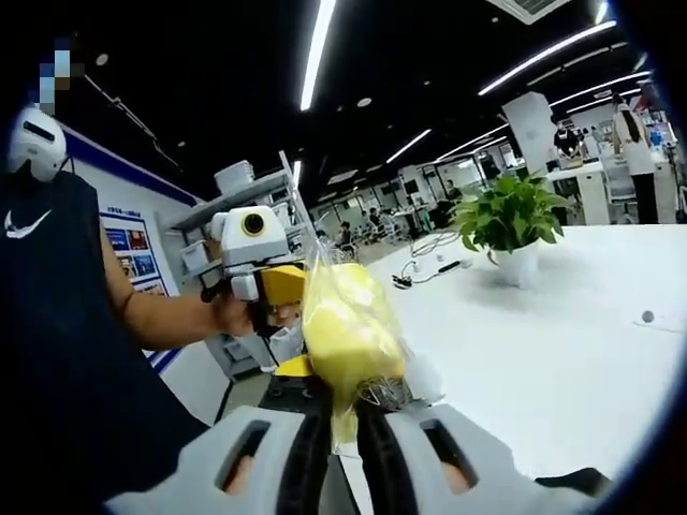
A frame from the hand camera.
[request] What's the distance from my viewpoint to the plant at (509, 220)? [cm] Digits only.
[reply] 47.1
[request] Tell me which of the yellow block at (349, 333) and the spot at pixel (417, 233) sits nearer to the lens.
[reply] yellow block at (349, 333)
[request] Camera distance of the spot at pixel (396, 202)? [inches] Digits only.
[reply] 217.5
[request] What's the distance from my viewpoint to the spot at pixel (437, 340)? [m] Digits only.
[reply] 0.511
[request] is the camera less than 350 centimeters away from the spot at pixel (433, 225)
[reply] no
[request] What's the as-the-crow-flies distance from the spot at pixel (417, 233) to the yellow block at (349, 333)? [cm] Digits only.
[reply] 511.3
